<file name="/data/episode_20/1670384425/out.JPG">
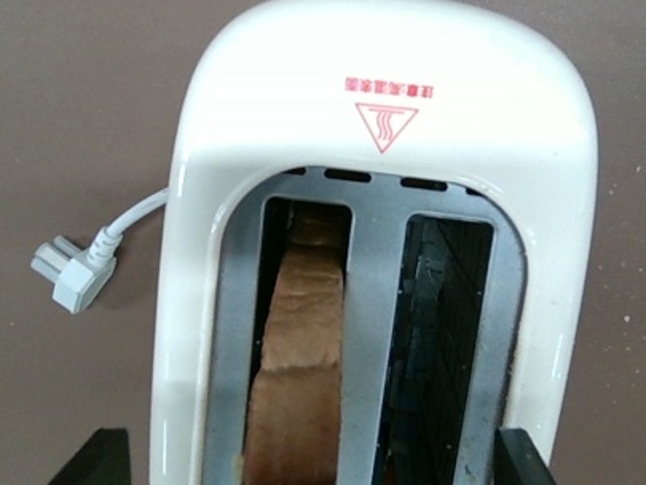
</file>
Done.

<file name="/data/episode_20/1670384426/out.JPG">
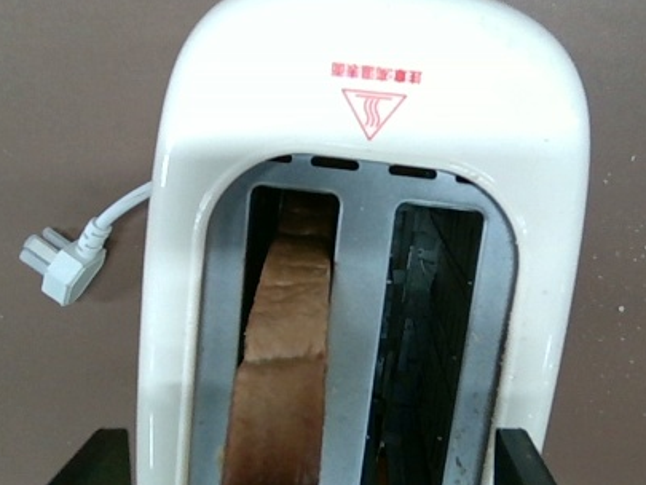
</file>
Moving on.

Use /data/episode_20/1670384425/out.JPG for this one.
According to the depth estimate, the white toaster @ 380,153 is 17.0 centimetres from the camera.
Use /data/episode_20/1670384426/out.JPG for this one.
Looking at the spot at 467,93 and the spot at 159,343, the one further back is the spot at 159,343.
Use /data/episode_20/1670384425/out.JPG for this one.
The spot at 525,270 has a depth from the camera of 17.6 centimetres.
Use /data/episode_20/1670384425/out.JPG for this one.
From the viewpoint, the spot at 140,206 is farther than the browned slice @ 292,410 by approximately 19.5 centimetres.
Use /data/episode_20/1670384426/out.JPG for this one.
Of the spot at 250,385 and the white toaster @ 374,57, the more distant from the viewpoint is the white toaster @ 374,57.
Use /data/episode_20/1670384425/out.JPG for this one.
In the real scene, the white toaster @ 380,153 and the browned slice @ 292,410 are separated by 7.4 centimetres, point to point.
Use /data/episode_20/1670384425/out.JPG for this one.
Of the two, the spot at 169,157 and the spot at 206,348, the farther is the spot at 169,157.
